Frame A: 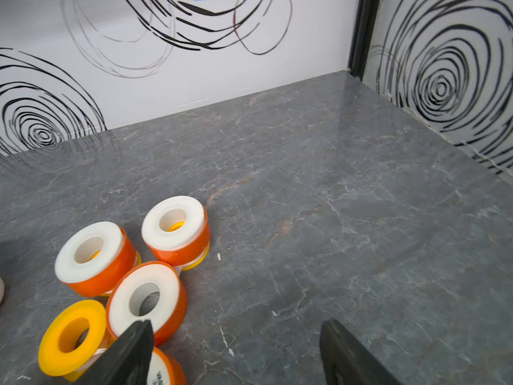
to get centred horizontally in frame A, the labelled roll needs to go right.
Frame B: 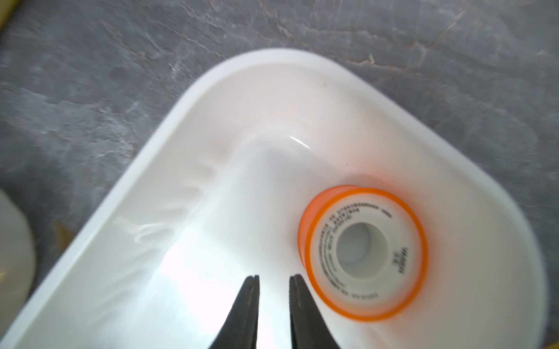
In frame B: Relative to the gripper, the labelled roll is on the right.
